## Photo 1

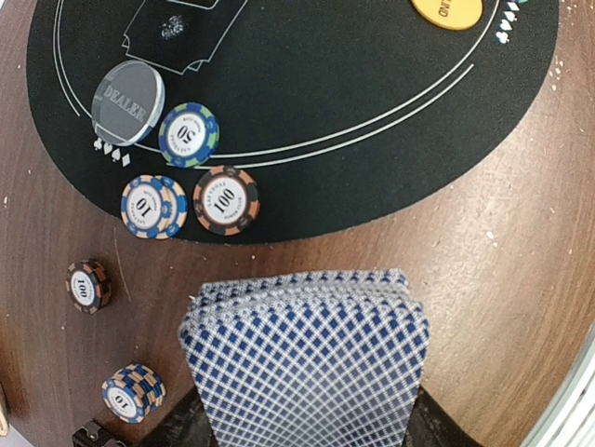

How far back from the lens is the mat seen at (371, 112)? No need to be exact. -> Approximately 17 cm
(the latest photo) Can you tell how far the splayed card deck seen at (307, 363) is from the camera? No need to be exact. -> Approximately 7 cm
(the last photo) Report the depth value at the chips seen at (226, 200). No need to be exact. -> Approximately 17 cm
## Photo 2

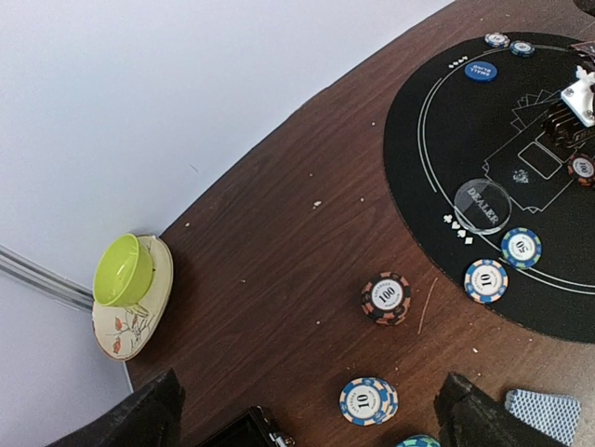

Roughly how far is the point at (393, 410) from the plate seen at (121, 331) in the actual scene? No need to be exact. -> Approximately 39 cm
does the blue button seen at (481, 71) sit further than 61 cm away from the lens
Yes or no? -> No
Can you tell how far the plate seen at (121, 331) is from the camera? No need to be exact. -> Approximately 40 cm
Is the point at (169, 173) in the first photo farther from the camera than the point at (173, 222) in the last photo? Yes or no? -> No
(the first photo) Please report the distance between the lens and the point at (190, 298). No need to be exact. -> Approximately 19 cm
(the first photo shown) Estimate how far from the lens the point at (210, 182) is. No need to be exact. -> Approximately 17 cm
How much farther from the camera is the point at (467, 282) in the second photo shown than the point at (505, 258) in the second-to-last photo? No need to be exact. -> 8 cm
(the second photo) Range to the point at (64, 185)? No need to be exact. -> Approximately 35 cm
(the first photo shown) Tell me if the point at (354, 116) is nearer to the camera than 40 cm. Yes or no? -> Yes
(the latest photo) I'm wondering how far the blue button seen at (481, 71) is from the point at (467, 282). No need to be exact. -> Approximately 31 cm
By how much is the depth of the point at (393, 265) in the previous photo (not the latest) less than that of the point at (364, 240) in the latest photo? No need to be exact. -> 15 cm
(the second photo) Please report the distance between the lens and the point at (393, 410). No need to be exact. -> Approximately 23 cm
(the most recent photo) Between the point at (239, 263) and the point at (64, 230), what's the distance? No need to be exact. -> Approximately 29 cm
